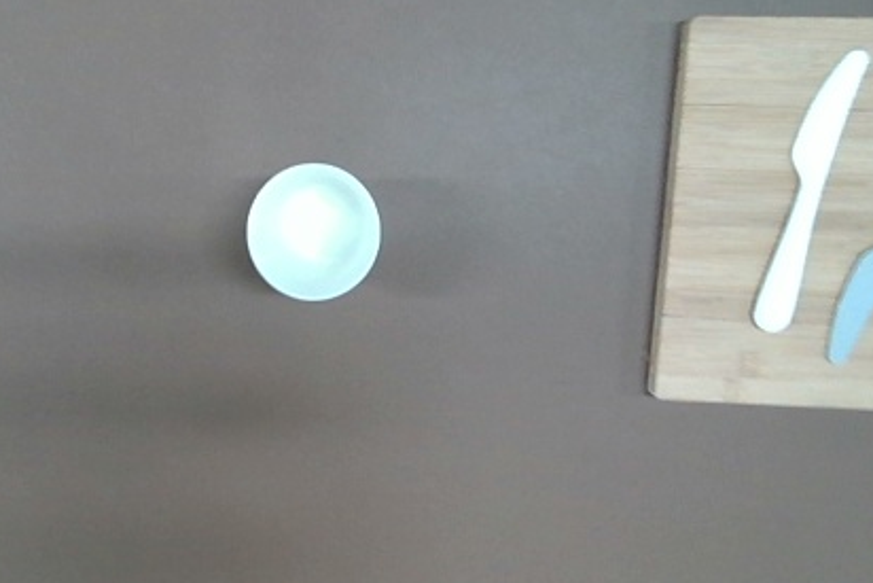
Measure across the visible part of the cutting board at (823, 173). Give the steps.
Actual size ≈ 23.7 cm
Opposite edges: (820, 406), (825, 20)
Size in the image = √((825 - 820)² + (406 - 20)²) = 386 px
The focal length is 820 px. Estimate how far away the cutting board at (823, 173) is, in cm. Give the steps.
Distance from the camera = focal length · actual size / size in the image = 820 · 23.7 / 386 = 50.3 cm
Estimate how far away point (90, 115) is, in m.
0.543
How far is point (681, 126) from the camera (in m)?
0.500
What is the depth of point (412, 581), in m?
0.577
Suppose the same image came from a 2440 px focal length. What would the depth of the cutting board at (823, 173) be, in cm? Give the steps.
Distance from the camera = focal length · actual size / size in the image = 2440 · 23.7 / 386 = 149.8 cm
